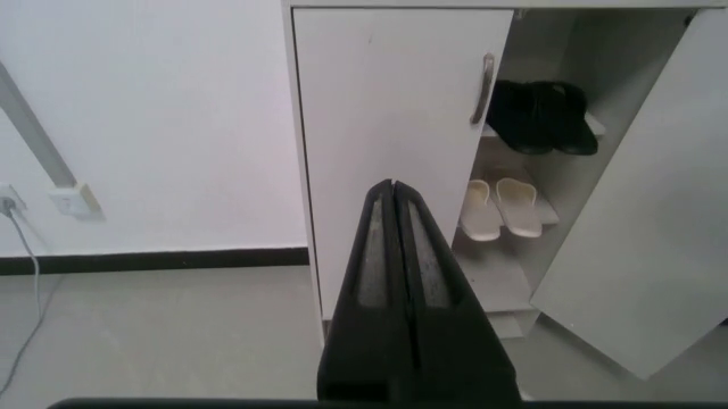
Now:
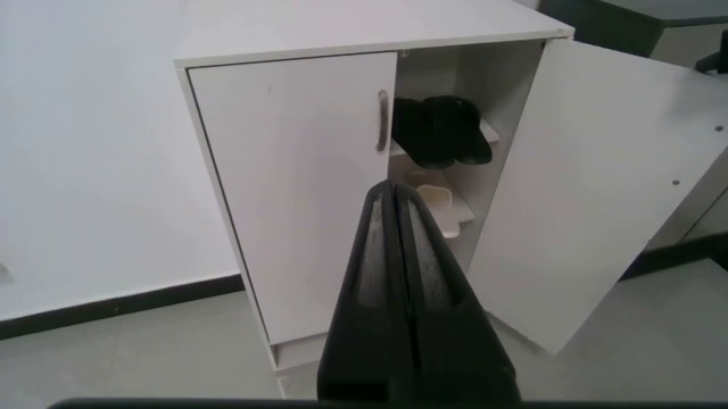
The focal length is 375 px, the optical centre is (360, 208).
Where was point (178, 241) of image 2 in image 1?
[249, 205]
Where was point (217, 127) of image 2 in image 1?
[312, 77]
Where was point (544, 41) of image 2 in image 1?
[692, 14]
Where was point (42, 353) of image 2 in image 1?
[120, 292]
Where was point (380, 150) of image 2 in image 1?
[474, 123]
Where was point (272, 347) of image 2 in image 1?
[324, 322]
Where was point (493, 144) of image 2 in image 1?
[599, 137]
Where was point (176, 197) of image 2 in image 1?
[255, 160]
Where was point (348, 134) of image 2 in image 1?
[444, 101]
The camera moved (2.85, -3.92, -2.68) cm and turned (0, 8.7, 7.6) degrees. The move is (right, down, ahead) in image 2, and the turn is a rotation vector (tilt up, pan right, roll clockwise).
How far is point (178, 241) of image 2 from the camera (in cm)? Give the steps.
In image 1: (249, 205)
Lens distortion: small
Corrected for the turn = (249, 205) rotated by (0, -8.7, -7.6) degrees = (184, 224)
Parallax in y = 224 − 241 = -17 px
Pixels from centre = 224 − 208 = 16 px
Depth = (focal length × move down − pixels from centre × move ahead) / parallax = (375 × (-3.92) − 16 × (-2.68)) / (-17) = (-1470 − (-42.88)) / (-17) = -1427.12 / (-17) = 83.9 cm
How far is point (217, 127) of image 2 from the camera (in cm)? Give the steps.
In image 1: (312, 77)
Lens distortion: small
Corrected for the turn = (312, 77) rotated by (0, -8.7, -7.6) degrees = (235, 84)
Parallax in y = 84 − 127 = -43 px
Pixels from centre = 84 − 208 = -124 px
Depth = (focal length × move down − pixels from centre × move ahead) / parallax = (375 × (-3.92) − (-124) × (-2.68)) / (-43) = (-1470 − 332.32) / (-43) = -1802.32 / (-43) = 41.9 cm
